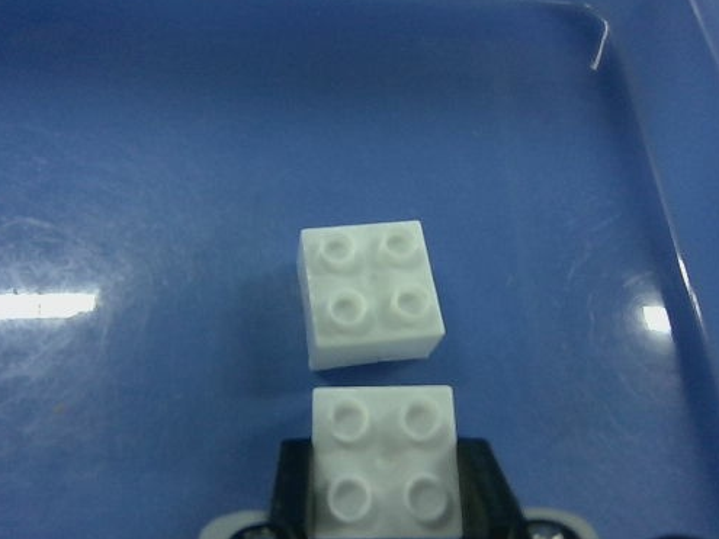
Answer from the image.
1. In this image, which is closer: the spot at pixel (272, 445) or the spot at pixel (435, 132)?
spot at pixel (272, 445)
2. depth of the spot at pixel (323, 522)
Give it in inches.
4.8
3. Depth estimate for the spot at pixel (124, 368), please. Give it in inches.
6.7
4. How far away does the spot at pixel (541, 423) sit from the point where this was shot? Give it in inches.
7.0
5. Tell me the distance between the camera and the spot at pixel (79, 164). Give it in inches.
7.6
